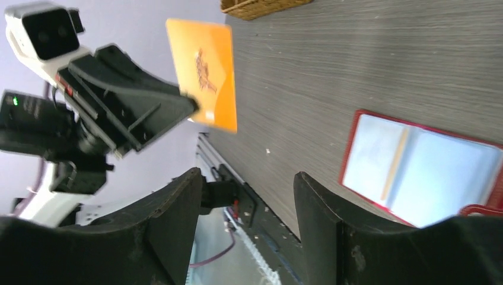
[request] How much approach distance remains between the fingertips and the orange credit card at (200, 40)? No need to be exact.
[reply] 9 cm
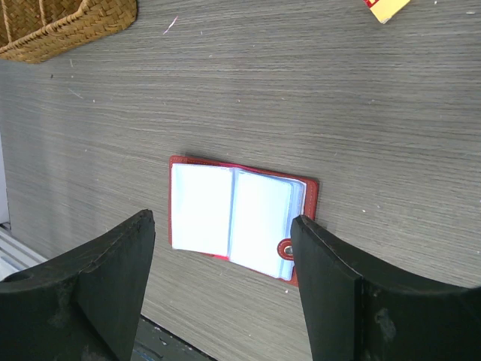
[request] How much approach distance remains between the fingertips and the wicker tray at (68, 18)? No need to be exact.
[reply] 25 cm
